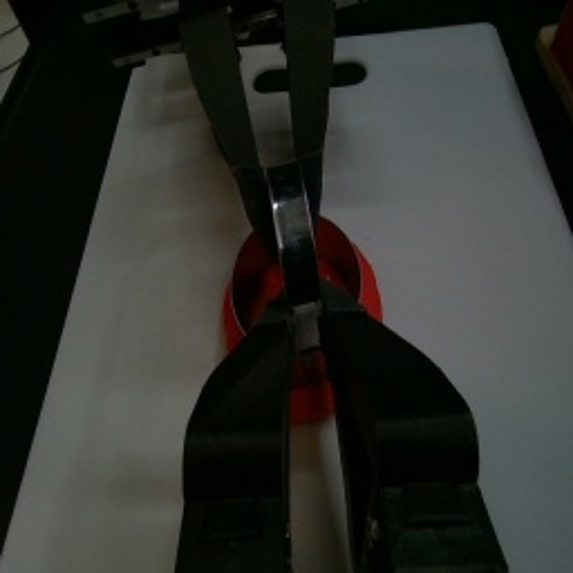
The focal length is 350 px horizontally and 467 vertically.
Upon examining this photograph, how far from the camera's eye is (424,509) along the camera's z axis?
2.69 inches

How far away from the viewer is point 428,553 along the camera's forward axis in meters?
0.063

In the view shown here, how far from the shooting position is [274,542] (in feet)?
0.215

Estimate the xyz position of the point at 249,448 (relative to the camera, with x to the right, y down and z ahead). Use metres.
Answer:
(-0.007, 0.025, 0.071)

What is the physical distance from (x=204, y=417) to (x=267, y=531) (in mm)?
22

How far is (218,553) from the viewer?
0.210 ft

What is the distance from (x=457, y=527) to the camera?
0.066m

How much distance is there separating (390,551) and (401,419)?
0.019 metres

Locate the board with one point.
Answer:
(448, 224)

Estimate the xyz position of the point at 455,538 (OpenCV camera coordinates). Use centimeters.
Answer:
(3.1, 3.5, 6.5)

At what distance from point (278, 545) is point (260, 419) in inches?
0.74

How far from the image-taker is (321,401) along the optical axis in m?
0.139

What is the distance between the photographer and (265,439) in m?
0.072

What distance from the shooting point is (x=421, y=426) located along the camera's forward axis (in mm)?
72
